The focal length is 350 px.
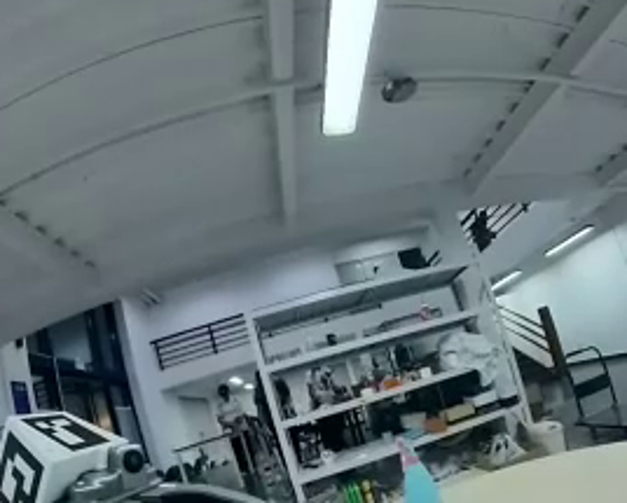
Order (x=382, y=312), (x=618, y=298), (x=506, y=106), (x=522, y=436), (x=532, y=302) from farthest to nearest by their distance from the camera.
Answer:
(x=532, y=302) > (x=618, y=298) > (x=382, y=312) > (x=506, y=106) > (x=522, y=436)

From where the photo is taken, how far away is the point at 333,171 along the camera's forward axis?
3009 millimetres

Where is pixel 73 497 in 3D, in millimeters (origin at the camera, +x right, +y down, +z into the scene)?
(-157, 138, 163)

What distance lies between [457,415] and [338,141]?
7.464 ft

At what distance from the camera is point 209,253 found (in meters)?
3.251

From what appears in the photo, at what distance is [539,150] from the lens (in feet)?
10.042

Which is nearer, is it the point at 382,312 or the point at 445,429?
the point at 445,429

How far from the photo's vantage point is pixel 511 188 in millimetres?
3374

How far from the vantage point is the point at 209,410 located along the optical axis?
4611 mm

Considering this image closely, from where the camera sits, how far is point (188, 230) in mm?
3261

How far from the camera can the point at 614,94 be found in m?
2.360

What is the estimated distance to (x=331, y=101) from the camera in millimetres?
1919

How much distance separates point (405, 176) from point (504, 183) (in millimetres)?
1040

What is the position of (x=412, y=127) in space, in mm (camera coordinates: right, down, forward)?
(718, -955, 2695)

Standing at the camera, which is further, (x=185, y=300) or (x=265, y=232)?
(x=185, y=300)

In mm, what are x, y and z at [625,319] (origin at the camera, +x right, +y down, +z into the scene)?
(3997, 568, 3560)

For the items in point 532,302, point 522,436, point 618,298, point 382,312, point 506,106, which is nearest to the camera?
point 522,436

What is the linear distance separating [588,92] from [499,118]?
2.384ft

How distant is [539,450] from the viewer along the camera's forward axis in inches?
76.79

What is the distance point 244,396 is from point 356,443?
2.265m

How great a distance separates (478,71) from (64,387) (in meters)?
5.364

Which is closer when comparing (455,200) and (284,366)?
(284,366)

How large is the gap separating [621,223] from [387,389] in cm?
387.2
